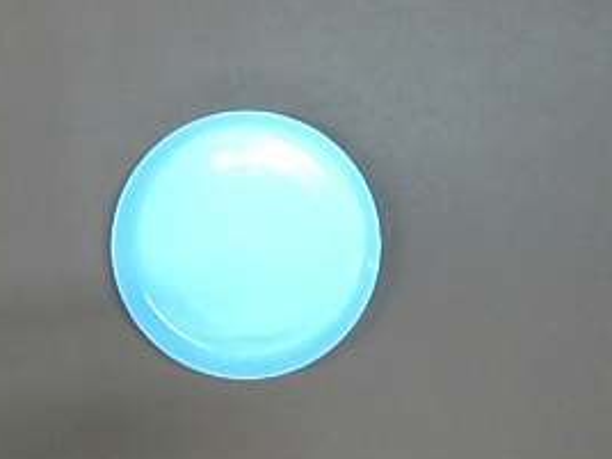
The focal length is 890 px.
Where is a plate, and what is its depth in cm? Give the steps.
Pixel: (245, 229)
Edges: (110, 244), (380, 244)
Size in pixels = 380 - 110 = 270 px
Actual size ≈ 18.5 cm
Depth = focal length * actual size / size in pixels = 890 * 18.5 / 270 = 61.0 cm
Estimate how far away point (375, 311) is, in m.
0.621
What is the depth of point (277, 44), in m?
0.602
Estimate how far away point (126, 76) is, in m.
0.609
